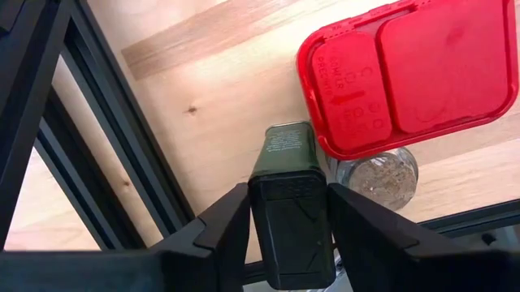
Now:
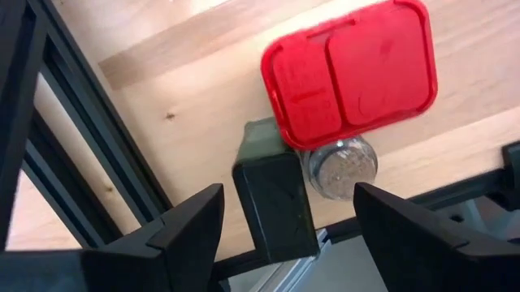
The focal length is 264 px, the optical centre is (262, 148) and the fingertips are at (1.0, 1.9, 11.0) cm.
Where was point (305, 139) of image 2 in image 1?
[346, 148]
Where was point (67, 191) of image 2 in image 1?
[82, 181]
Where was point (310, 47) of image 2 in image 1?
[358, 38]
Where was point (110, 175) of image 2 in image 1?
[127, 169]
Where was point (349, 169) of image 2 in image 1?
[385, 179]
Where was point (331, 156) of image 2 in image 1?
[364, 164]
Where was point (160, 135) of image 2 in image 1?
[180, 130]
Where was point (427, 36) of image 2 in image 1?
[510, 22]
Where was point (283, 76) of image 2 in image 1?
[324, 73]
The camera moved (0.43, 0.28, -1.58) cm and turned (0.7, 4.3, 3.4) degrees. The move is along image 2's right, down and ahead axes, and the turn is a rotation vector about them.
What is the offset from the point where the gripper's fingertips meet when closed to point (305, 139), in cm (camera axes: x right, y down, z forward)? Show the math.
Match in image 1: (346, 148)
Lens distortion: small
Corrected for the turn = (346, 148) rotated by (-0.7, -4.3, -3.4) degrees = (325, 147)
Parallax in x = 325 - 305 = 20 px
Pixels from centre = 325 - 262 = 63 px
Depth = (focal length * move right - pixels from centre * move ahead) / parallax = (264 * 0.43 - 63 * (-1.58)) / 20 = (113.52 - (-99.54)) / 20 = 213.06 / 20 = 10.7 cm
Right of the camera = (x - centre x) * depth / focal length = (305 - 262) * 10.7 / 264 = 1.7 cm
Down from the camera = (y - centre y) * depth / focal length = (139 - 148) * 10.7 / 264 = -0.4 cm
From the fingertips = (right, down, depth) - fingertips = (1.7, -0.4, 10.7) - (1.0, 1.9, 11.0) = (0.7, -2.3, -0.3) cm
Between the fingers? no
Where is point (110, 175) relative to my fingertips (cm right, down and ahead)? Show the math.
Match in image 1: (127, 169)
Lens distortion: small
Corrected for the turn = (127, 169) rotated by (-0.7, -4.3, -3.4) degrees = (102, 182)
Parallax in x = 102 - 110 = -8 px, too small to triangulate
Depth by eye: about 19.2 cm
Right of the camera = (x - centre x) * depth / focal length = (110 - 262) * 19.2 / 264 = -11.1 cm
Down from the camera = (y - centre y) * depth / focal length = (175 - 148) * 19.2 / 264 = 2.0 cm
From the fingertips = (right, down, depth) - fingertips = (-11.1, 2.0, 19.2) - (1.0, 1.9, 11.0) = (-12.1, 0.1, 8.2) cm
Between the fingers? no
